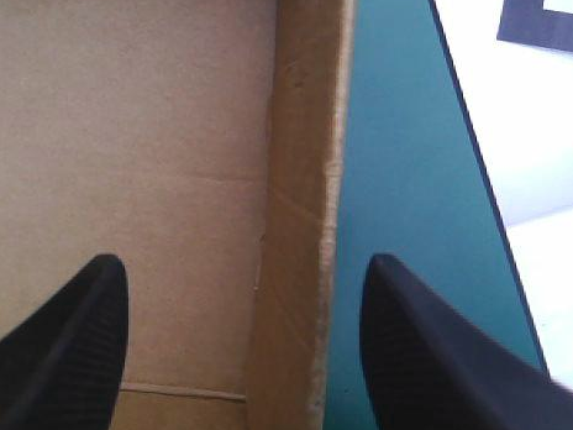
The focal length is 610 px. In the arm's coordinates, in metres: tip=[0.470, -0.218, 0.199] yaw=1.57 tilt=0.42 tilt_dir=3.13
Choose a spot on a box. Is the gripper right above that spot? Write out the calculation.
Box: pixel (94, 62)
Going straight down, the gripper lands at: (235, 237)
Offset right in the picture ~ -0.056 m
Offset up in the picture ~ 0.066 m
Picture right, in the arm's axes = (cos(yaw), sin(yaw)) = (cos(1.57), sin(1.57)) = (0.001, 1.000)
Picture up, in the arm's axes = (-sin(yaw), cos(yaw)) = (-1.000, 0.001)
Move = offset right * picture right + offset up * picture up = -0.056 * (0.001, 1.000) + 0.066 * (-1.000, 0.001) = (-0.066, -0.056) m
New position = tip + move = (0.470, -0.218) + (-0.066, -0.056) = (0.404, -0.274) m
Length of the move = sqrt((-0.066)**2 + (-0.056)**2) = 0.087 m
Lined up (within 0.02 m)? 0.087 >= 0.02, so no
